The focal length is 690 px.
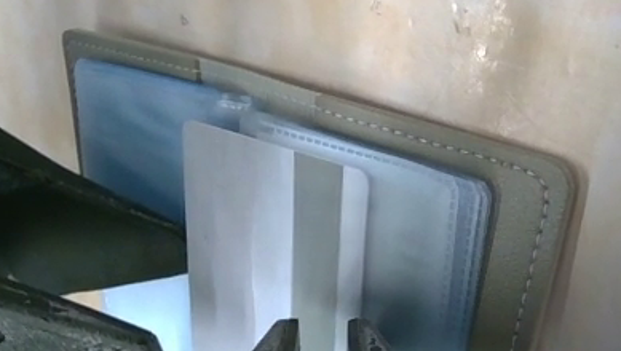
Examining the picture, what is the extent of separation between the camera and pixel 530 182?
12.1 cm

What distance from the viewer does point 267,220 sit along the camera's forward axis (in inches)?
6.24

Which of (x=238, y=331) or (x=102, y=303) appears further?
(x=102, y=303)

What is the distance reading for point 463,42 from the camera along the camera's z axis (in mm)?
126

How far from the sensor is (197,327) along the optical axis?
0.186 metres

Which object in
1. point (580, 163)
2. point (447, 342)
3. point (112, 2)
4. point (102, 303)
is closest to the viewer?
point (580, 163)

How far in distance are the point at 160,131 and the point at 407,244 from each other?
0.254 feet

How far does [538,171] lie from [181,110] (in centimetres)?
9.1

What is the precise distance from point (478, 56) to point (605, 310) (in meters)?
0.050

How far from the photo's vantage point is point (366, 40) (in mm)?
143

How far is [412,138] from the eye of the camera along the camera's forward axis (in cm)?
13.6

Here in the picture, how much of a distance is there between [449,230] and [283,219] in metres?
0.041

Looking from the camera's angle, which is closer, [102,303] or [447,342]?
[447,342]

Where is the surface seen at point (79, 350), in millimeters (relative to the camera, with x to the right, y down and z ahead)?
(-52, 39, 154)

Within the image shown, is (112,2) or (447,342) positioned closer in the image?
(447,342)

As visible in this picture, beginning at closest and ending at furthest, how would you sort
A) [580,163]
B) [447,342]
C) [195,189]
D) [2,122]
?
[580,163], [447,342], [195,189], [2,122]

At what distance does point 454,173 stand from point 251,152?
0.160 feet

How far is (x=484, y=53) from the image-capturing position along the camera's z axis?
124mm

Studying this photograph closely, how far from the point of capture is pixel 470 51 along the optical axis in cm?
12.6

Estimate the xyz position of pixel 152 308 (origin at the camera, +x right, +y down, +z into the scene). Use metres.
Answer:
(-0.047, 0.040, 0.208)

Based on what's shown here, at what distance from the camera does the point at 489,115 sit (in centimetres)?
12.5

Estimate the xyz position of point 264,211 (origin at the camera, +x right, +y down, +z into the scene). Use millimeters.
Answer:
(-10, 8, 158)
